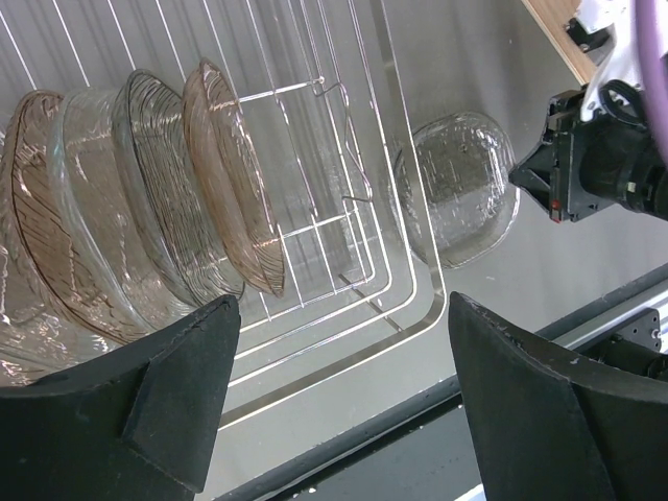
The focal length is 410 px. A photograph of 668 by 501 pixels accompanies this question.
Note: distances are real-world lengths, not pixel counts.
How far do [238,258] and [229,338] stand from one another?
0.083 meters

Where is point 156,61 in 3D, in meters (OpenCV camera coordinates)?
(-0.136, -0.141, 0.299)

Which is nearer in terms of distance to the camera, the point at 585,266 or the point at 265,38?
the point at 265,38

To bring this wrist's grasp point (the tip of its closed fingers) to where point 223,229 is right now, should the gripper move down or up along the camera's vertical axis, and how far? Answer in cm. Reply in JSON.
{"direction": "up", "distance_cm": 3.0}

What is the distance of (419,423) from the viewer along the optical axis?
452 mm

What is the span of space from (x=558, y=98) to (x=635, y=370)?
0.361m

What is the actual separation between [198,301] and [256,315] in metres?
0.151

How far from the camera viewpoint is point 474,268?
440mm

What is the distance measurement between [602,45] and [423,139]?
0.528 ft

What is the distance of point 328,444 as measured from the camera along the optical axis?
1.363 ft

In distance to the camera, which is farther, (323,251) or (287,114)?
(323,251)

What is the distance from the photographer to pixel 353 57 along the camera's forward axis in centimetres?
35.2

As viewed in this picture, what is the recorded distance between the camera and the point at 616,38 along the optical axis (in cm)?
24.9

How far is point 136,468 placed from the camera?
0.077 meters

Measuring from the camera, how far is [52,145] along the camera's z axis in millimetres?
174

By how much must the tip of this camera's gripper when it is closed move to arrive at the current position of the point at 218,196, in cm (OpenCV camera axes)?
(-5.9, -4.5, 4.7)

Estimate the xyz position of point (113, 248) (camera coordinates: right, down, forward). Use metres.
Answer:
(-0.104, -0.001, 0.187)

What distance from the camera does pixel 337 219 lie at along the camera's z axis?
373 mm

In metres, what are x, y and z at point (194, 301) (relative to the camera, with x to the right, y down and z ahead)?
(-0.075, 0.026, 0.211)

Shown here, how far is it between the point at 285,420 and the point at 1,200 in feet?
0.984

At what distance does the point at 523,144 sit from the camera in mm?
435

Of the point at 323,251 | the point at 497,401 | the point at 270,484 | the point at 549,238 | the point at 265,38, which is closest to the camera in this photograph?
the point at 497,401

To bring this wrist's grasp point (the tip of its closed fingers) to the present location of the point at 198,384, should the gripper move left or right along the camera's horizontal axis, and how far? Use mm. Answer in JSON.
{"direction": "left", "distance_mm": 39}

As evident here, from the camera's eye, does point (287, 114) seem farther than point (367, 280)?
No

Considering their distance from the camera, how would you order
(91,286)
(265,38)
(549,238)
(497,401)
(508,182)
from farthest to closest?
(549,238)
(508,182)
(265,38)
(91,286)
(497,401)

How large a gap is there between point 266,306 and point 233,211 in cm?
17.6

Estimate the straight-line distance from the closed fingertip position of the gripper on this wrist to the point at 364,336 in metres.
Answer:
0.266
